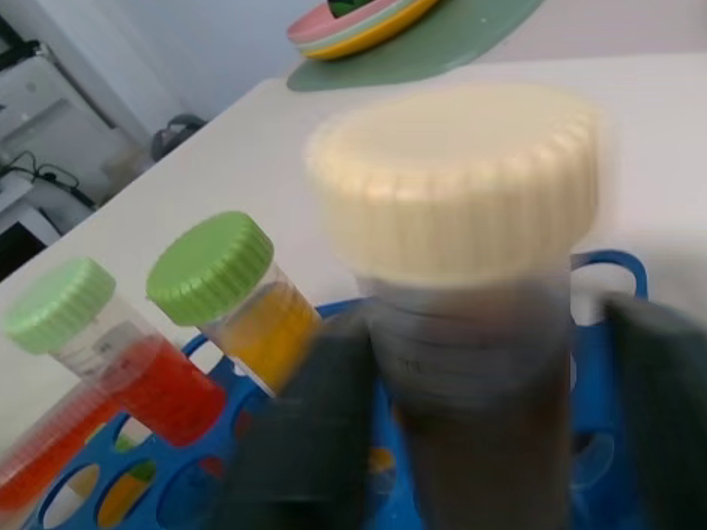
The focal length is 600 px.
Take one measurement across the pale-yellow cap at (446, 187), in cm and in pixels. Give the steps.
Physical size ≈ 3.3 cm
Edges: (321, 201), (597, 171)
Size in pixels = sqrt((597 - 321)^2 + (201 - 171)^2) = 278 px
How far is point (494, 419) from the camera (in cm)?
8.0
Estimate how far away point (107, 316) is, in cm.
19.2
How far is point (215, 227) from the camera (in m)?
0.16
